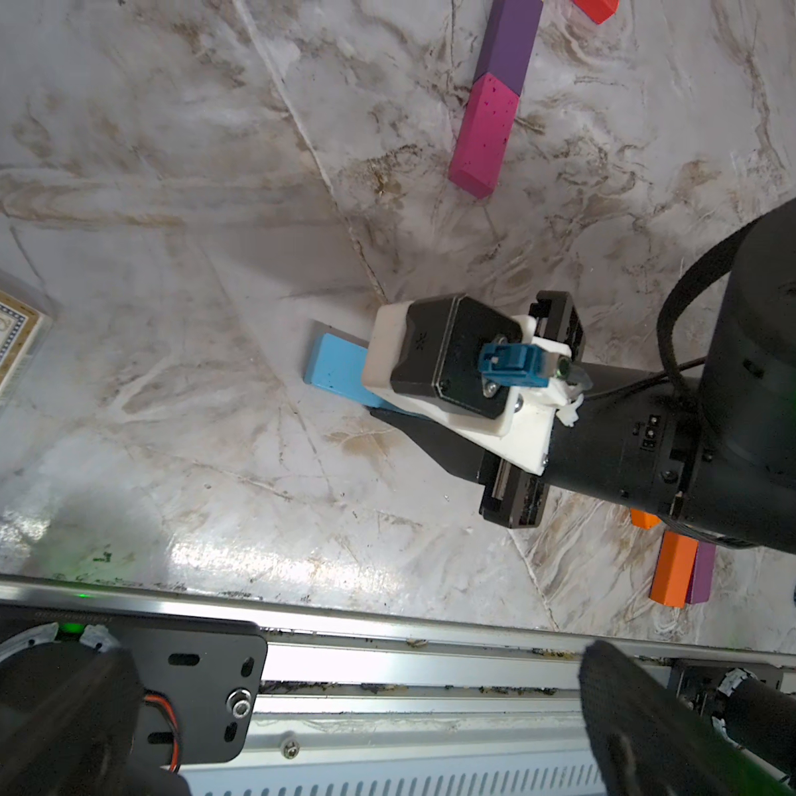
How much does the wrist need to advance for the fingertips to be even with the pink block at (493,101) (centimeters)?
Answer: 26.9 centimeters
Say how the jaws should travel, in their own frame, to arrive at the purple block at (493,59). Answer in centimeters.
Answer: Right by 8.4 centimeters; up by 14.6 centimeters; forward by 27.8 centimeters
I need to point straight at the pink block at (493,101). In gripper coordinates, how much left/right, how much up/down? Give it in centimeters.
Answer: Right by 8.5 centimeters; up by 12.5 centimeters
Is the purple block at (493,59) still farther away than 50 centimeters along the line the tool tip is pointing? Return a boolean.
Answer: False
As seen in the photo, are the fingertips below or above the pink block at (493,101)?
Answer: Below
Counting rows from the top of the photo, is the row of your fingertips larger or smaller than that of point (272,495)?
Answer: Larger
